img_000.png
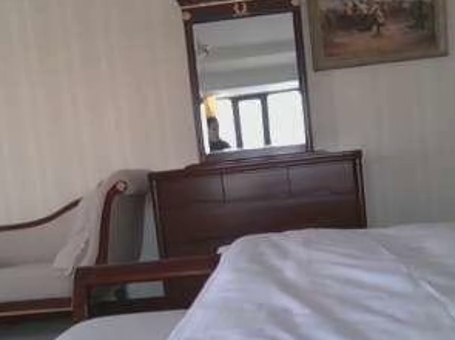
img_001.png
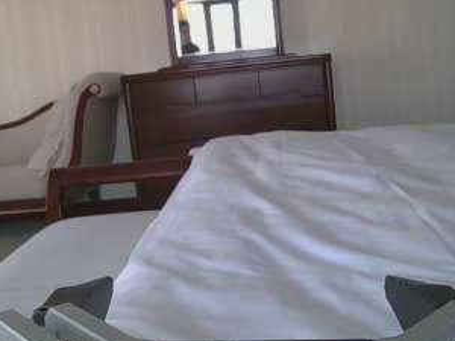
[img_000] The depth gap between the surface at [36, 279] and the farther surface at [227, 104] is 1.9 feet.
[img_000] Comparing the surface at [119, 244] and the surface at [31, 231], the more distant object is the surface at [31, 231].
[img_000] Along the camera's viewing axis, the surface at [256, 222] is 11.0 feet out.
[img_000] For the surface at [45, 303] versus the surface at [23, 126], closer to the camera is the surface at [45, 303].
